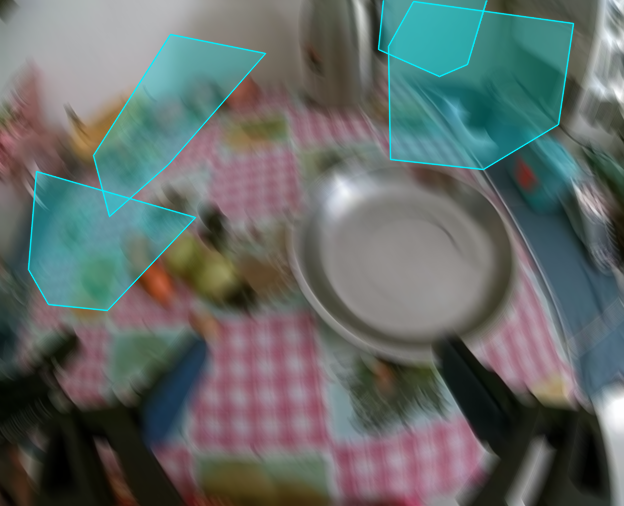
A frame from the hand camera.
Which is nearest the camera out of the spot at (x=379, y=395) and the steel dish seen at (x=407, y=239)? The spot at (x=379, y=395).
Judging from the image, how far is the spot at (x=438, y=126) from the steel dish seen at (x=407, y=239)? About 25.5 centimeters.
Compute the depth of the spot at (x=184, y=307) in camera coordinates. About 26.2 centimeters.
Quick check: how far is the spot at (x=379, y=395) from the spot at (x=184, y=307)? About 21.2 centimeters.
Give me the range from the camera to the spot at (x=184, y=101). About 49.4 centimeters.
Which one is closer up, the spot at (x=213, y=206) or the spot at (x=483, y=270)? The spot at (x=483, y=270).
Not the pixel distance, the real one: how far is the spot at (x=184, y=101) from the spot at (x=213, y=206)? About 36.5 centimeters.
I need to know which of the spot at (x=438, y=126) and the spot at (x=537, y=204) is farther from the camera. The spot at (x=438, y=126).
